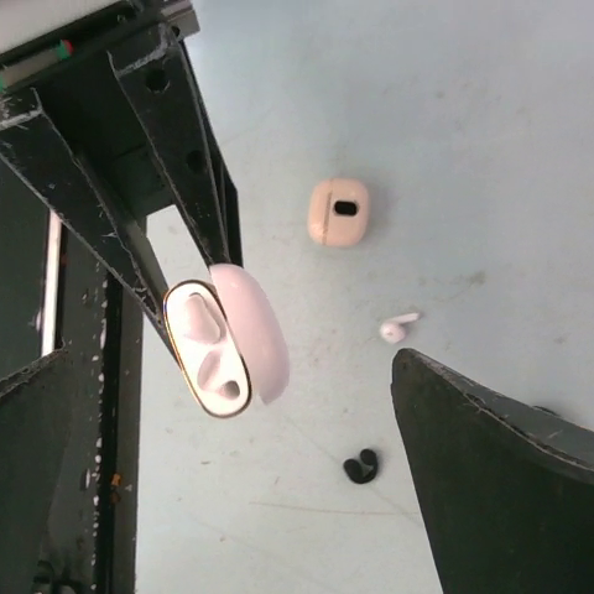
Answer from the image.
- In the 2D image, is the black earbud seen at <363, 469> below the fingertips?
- yep
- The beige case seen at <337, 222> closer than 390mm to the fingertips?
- yep
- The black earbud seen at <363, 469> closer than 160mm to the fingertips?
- nope
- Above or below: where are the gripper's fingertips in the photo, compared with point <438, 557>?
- above
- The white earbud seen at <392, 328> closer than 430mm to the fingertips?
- yep
